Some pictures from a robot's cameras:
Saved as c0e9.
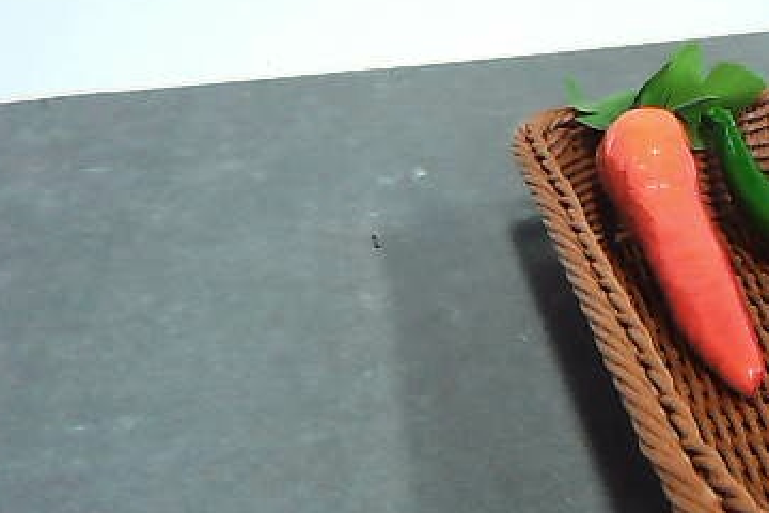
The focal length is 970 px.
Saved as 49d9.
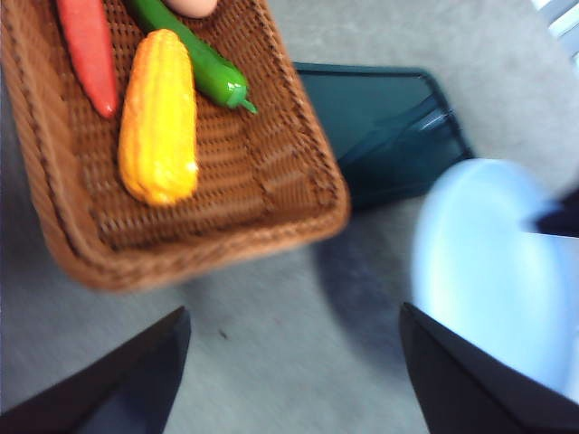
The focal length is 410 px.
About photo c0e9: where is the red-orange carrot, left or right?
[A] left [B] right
B
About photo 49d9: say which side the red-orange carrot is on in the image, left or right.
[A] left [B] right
A
